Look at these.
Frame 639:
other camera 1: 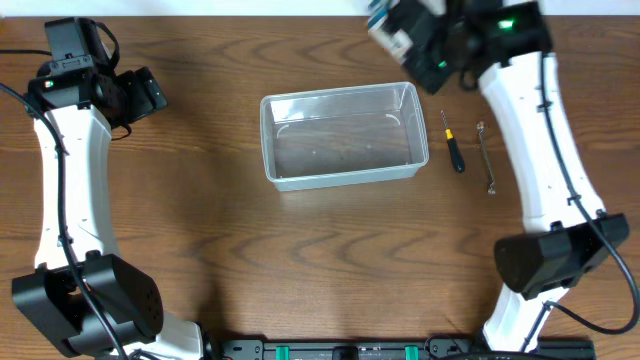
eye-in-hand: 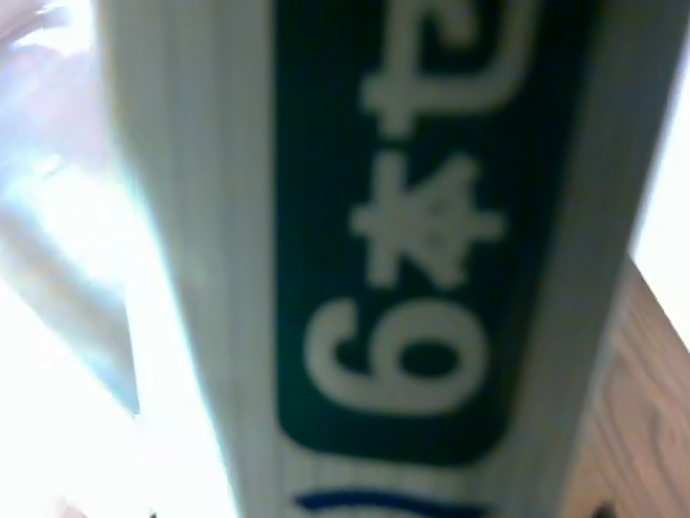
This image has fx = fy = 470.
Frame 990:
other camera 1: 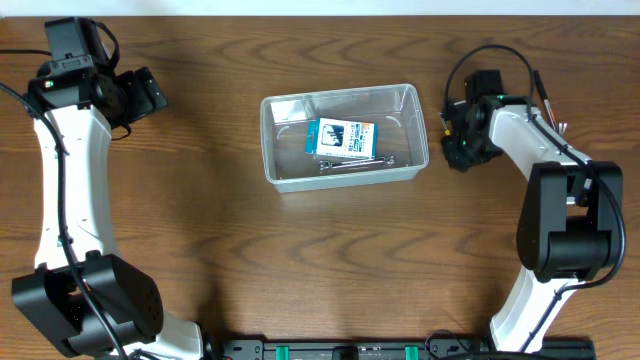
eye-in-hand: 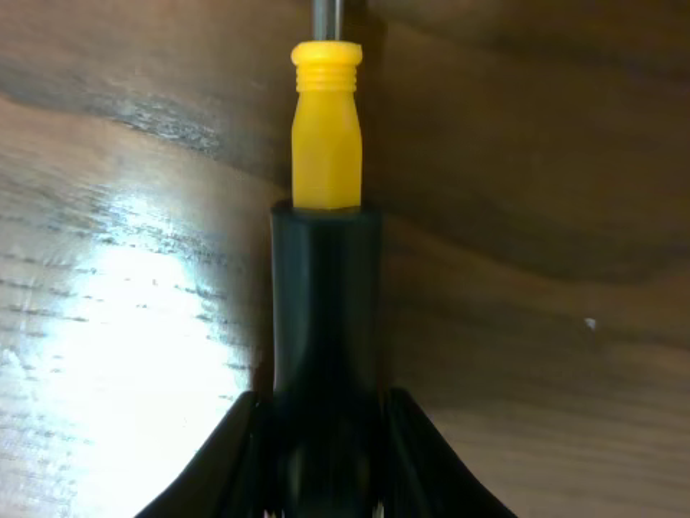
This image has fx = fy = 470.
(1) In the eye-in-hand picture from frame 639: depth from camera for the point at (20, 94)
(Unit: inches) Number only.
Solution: 12.1
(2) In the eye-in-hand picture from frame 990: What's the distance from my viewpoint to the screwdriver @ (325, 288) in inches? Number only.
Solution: 2.9
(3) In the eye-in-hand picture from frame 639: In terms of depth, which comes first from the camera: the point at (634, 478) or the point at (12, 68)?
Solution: point at (12, 68)
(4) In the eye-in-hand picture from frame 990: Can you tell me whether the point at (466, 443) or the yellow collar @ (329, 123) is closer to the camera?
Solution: yellow collar @ (329, 123)
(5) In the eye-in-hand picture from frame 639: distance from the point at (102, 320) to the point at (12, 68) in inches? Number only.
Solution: 7.3
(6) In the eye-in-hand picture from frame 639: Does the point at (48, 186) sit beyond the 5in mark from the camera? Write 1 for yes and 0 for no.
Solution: 1
